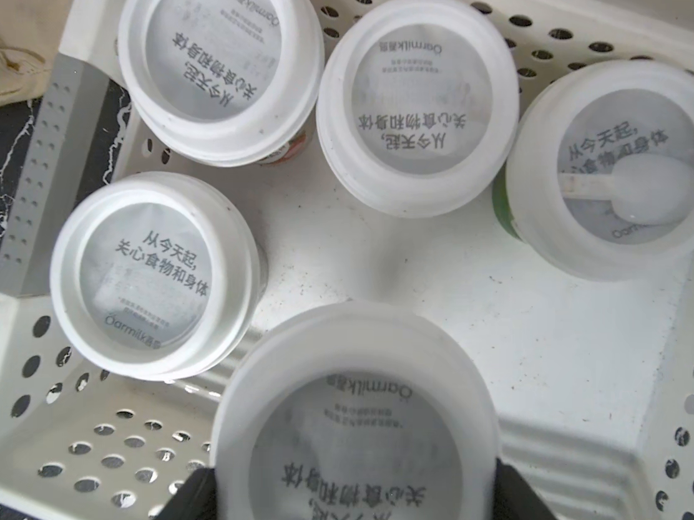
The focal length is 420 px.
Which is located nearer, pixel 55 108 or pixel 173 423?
pixel 55 108

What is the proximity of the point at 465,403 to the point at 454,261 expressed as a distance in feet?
0.458

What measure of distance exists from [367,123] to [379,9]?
0.035 meters

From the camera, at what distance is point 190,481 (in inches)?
3.49

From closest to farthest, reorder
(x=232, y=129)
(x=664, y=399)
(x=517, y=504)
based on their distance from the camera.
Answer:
(x=517, y=504)
(x=232, y=129)
(x=664, y=399)

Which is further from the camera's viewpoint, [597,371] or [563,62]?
[597,371]

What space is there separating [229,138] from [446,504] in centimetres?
11.8

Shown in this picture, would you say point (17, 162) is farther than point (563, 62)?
Yes

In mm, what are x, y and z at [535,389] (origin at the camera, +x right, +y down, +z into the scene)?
(98, 63, 218)

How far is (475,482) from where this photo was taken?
3.27 inches

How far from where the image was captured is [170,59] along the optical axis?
0.498ft

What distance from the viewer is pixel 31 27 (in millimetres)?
226

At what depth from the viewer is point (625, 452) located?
21.6 centimetres

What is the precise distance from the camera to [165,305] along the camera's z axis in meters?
0.154

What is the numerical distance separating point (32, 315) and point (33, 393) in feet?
0.109

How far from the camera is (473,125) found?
145 mm

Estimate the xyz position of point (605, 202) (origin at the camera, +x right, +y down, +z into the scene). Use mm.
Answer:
(91, -19, 145)

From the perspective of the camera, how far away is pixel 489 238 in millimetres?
216

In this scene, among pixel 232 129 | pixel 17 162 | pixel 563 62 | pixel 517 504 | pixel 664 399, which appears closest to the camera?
pixel 517 504

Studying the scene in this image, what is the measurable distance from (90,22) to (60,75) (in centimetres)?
2.0

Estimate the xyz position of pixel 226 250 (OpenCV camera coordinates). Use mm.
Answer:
(-41, -3, 144)

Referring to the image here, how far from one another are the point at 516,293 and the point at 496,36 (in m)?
0.123

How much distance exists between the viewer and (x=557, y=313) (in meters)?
0.216
